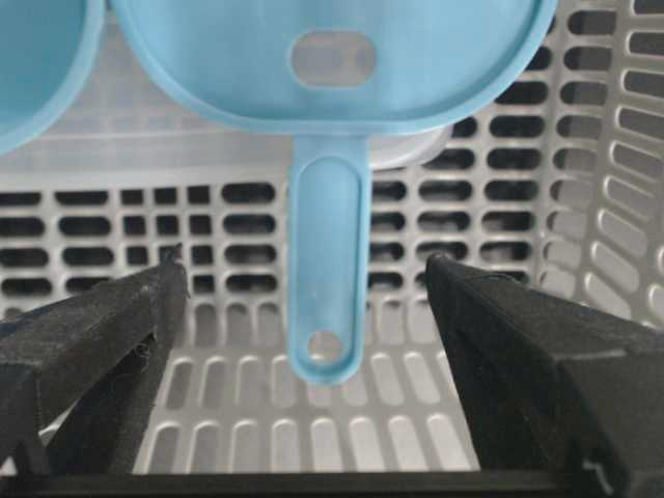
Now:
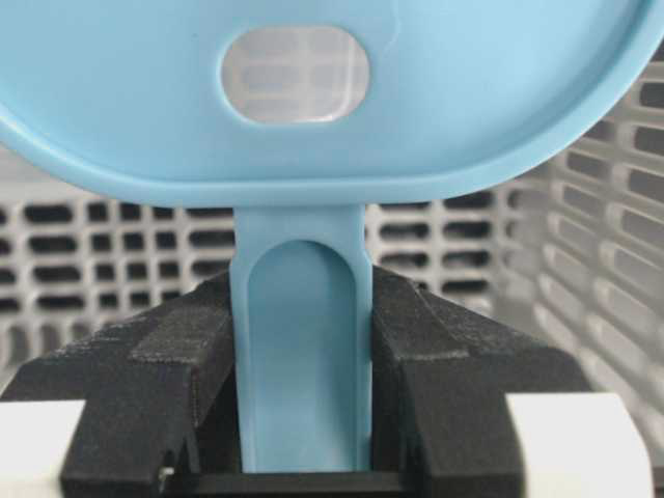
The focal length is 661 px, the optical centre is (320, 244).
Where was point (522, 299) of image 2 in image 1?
[564, 296]
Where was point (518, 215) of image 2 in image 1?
[565, 210]
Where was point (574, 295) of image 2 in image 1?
[623, 299]
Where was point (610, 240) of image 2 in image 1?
out of view
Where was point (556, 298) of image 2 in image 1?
[602, 300]
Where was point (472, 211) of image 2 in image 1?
[518, 204]
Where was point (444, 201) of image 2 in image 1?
[489, 193]
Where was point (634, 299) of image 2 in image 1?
out of view
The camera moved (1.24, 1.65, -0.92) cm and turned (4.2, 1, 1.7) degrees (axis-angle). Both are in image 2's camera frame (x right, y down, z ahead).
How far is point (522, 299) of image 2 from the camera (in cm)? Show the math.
Match in image 1: (564, 296)
Lens distortion: small
With the camera's turn undone = (564, 296) rotated by (-4.2, -1, -1.7) degrees = (555, 337)
Disparity in y = 337 - 299 = 38 px
Pixels from centre = 337 - 244 = 93 px
Depth = (focal length × move down - pixels from centre × move ahead) / disparity = (661 × 1.65 - 93 × (-0.92)) / 38 = (1090.65 - (-85.56)) / 38 = 1176.21 / 38 = 31.0 cm
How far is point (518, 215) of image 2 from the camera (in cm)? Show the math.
Match in image 1: (565, 210)
Lens distortion: small
With the camera's turn undone = (565, 210) rotated by (-4.2, -1, -1.7) degrees = (551, 252)
Disparity in y = 252 - 215 = 37 px
Pixels from centre = 252 - 244 = 8 px
Depth = (focal length × move down - pixels from centre × move ahead) / disparity = (661 × 1.65 - 8 × (-0.92)) / 37 = (1090.65 - (-7.36)) / 37 = 1098.01 / 37 = 29.7 cm
